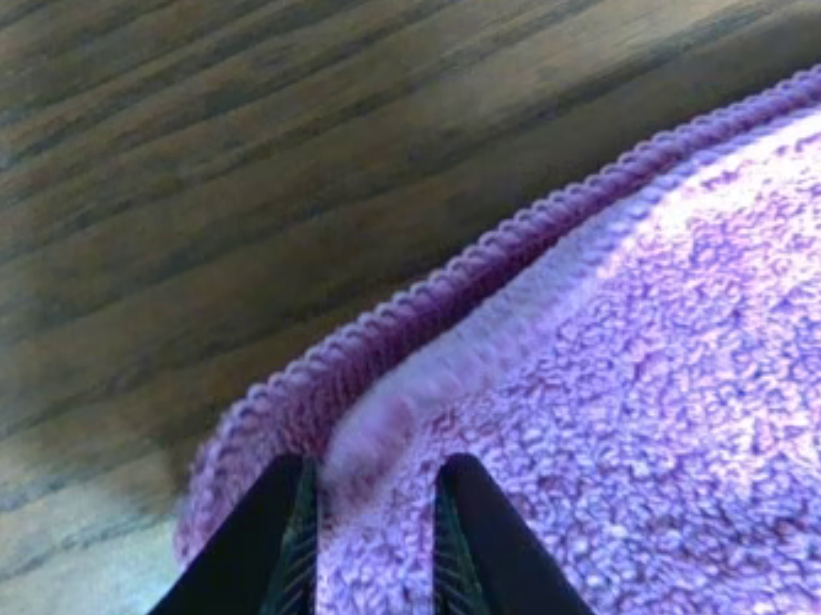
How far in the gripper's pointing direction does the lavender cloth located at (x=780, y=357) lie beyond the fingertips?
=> 1.9 cm
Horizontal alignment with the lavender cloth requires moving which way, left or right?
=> right
